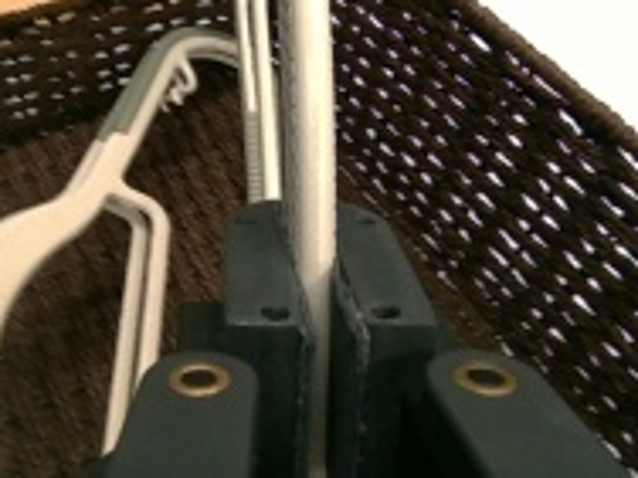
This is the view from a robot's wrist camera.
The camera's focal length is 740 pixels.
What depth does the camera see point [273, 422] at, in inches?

Maybe 3.2 inches.

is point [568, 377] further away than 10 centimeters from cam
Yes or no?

yes

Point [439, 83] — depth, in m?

Point [439, 83] sits about 0.290 meters away.

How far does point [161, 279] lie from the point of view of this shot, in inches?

About 10.6 inches.

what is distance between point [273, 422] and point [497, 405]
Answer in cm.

Looks like 2.4 centimeters.

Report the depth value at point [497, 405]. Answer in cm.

Somewhere near 7.1 centimeters.

